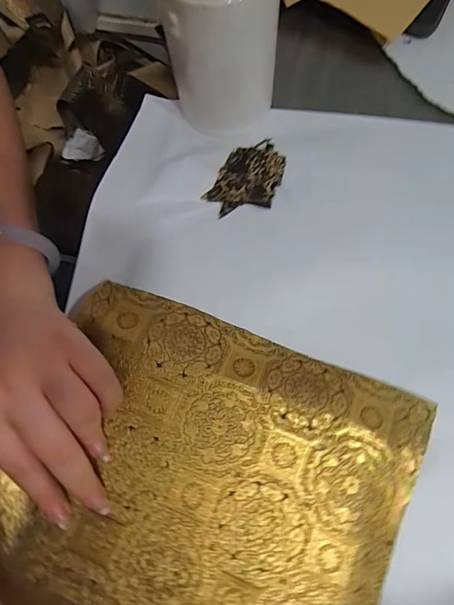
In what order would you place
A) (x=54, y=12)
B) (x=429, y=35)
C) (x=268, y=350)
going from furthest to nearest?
(x=54, y=12) → (x=429, y=35) → (x=268, y=350)

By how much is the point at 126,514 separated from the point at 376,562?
16.6cm

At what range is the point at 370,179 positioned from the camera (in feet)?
1.089

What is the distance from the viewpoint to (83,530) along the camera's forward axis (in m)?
0.267

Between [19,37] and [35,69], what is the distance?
63mm

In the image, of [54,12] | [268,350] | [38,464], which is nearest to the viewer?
[38,464]

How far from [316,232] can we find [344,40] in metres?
0.208

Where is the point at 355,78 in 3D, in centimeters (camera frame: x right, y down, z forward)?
(13.2, -22.9, 40.6)

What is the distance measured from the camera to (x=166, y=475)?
0.897 feet

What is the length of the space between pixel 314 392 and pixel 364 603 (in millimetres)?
132

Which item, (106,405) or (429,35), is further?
(429,35)

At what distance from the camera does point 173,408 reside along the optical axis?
11.17 inches

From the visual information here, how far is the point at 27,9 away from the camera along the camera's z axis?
0.775 meters

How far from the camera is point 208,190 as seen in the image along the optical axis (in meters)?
0.341

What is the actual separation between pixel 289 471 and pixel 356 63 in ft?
1.266

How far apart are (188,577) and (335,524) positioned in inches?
3.92

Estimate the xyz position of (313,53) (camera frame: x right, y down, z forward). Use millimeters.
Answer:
(93, -264, 422)

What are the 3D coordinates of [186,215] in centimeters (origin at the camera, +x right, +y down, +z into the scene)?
(-3.3, -7.4, 34.1)

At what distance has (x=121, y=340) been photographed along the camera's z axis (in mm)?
299

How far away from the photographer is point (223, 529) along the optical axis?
0.263 meters

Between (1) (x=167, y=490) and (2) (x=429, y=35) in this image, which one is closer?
(1) (x=167, y=490)

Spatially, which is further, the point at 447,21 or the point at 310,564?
the point at 447,21

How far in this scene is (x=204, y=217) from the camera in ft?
1.120
